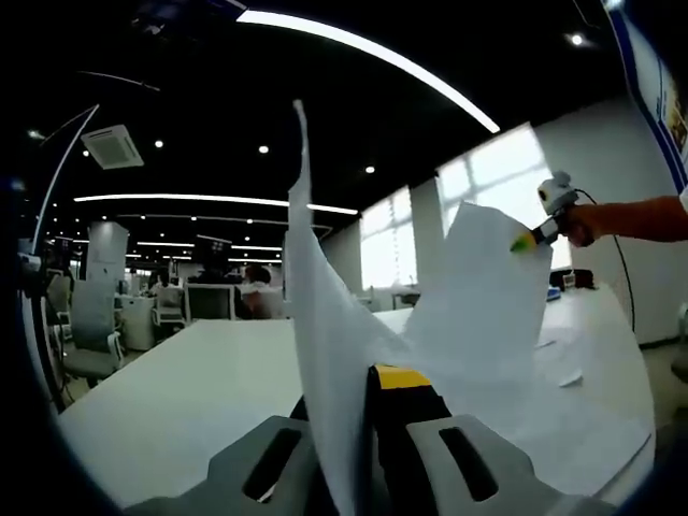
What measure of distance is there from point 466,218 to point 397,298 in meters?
3.288

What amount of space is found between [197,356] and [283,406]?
0.855 ft

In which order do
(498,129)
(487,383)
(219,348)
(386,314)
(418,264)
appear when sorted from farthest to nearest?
(418,264) > (498,129) > (386,314) > (219,348) > (487,383)

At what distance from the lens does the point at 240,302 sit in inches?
66.52

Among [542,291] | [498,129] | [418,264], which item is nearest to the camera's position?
[542,291]

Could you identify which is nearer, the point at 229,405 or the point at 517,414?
the point at 517,414

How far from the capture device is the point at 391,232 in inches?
166.57

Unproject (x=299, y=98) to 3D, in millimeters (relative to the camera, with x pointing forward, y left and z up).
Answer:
(2091, 774, 1878)

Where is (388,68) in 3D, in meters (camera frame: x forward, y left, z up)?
(1.719, -0.239, 1.965)

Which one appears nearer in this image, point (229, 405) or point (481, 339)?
point (229, 405)

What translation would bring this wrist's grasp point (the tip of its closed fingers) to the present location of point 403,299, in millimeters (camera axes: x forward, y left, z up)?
(3262, -585, -567)

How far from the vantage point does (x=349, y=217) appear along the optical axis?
5.511m

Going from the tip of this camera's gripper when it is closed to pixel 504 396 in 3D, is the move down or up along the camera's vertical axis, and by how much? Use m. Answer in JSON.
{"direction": "down", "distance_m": 0.093}

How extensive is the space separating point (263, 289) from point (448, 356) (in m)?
2.269

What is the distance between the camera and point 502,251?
344 millimetres

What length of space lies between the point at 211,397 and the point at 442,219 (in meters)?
3.343

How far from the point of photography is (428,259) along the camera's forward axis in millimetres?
3382

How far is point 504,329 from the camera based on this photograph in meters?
0.296

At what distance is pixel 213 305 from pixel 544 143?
12.090 ft

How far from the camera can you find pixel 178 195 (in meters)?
2.818

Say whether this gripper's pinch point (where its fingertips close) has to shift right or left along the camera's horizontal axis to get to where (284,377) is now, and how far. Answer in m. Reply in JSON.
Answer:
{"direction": "left", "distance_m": 0.113}

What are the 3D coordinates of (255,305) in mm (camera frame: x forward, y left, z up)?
(2134, 1148, -491)

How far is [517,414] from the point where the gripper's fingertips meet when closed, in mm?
163

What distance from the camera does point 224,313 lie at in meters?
1.555

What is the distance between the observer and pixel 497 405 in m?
0.157

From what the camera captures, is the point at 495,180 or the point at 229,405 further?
the point at 495,180

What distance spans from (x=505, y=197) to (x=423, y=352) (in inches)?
105.80
